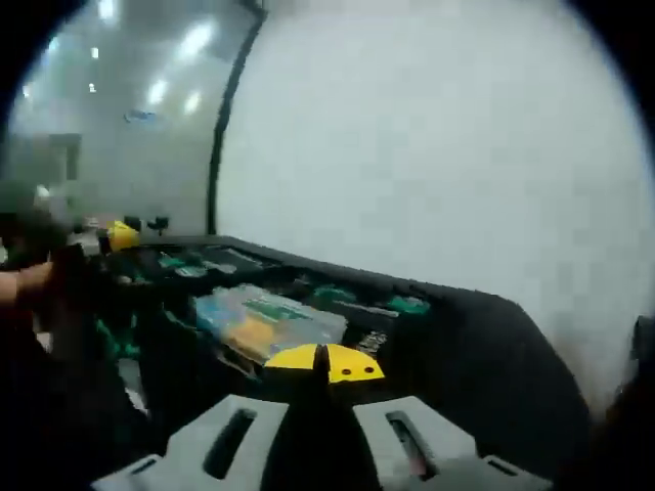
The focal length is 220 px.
point x=248, y=419 depth value = 48 millimetres
point x=291, y=209 z distance from camera = 682 millimetres
point x=204, y=116 depth (from camera) = 809 millimetres
Euclidean point x=204, y=116–point x=356, y=184 = 863 millimetres
point x=378, y=82 z-depth = 532 millimetres
point x=443, y=265 z distance from camera = 490 millimetres
point x=246, y=71 compared to point x=356, y=184, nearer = point x=356, y=184
